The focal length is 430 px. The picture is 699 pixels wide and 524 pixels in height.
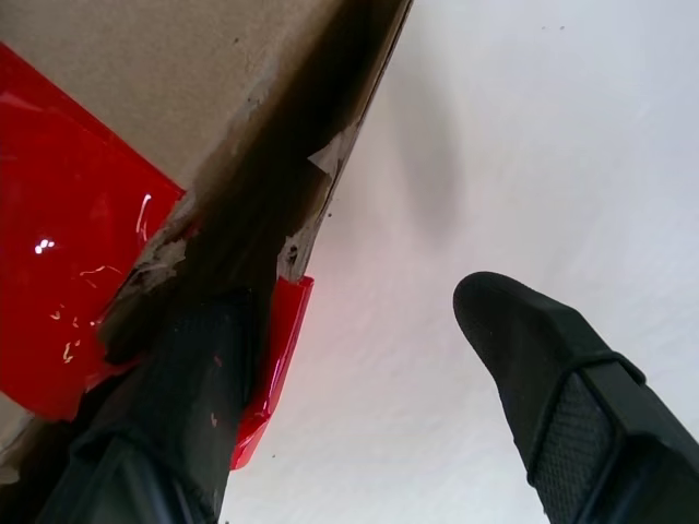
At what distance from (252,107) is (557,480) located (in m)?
0.079

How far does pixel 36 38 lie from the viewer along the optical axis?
6.5 centimetres

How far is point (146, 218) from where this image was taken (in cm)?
6.7

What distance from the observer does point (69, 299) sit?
65mm

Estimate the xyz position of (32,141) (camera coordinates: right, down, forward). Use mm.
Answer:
(-46, -18, 63)

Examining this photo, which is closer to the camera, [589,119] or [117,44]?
[117,44]

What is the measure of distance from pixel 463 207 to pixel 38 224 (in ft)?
0.392

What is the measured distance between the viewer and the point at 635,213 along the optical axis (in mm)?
143

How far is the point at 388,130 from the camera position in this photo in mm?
145

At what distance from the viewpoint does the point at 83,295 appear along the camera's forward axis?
2.58 inches

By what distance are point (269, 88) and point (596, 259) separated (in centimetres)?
12.3

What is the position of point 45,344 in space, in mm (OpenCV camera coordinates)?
(-45, 12, 65)

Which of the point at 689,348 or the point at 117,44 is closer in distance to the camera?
the point at 117,44

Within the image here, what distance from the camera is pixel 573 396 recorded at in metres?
0.063

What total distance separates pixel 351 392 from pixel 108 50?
0.407ft

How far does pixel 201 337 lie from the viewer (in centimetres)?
7.0

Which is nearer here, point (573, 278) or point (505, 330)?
point (505, 330)

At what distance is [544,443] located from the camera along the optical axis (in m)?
0.070

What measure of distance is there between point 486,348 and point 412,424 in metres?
0.070

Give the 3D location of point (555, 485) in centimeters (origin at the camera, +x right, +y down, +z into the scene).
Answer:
(3.3, 3.5, 6.7)

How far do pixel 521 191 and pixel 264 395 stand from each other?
108mm
